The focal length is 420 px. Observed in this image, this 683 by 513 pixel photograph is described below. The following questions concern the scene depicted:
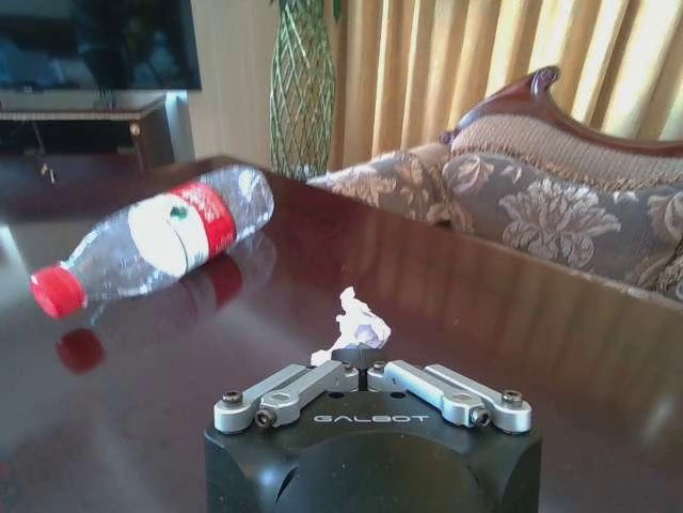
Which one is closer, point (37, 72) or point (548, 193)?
point (548, 193)

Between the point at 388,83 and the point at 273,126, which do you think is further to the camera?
the point at 388,83

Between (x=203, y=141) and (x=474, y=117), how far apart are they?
5.468 ft

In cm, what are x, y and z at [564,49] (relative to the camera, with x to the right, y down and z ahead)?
(95.0, -87.9, 173.3)

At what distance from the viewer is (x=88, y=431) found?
0.22 meters

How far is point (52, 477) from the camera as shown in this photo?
195mm

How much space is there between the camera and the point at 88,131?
1984 mm

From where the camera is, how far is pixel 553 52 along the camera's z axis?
1.77 meters

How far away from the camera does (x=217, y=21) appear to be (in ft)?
7.67

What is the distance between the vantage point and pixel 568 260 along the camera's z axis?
1.17 m

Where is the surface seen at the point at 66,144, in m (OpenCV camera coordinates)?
(-1.307, -0.554, 1.998)

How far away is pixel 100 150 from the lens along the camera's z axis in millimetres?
2044

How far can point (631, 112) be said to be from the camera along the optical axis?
5.413ft

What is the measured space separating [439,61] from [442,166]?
100.8 centimetres

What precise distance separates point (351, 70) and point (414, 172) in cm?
137.3

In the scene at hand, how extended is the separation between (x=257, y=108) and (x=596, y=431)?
2818 millimetres

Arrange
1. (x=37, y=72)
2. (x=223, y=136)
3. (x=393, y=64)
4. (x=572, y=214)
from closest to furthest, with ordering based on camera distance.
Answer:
1. (x=572, y=214)
2. (x=37, y=72)
3. (x=393, y=64)
4. (x=223, y=136)
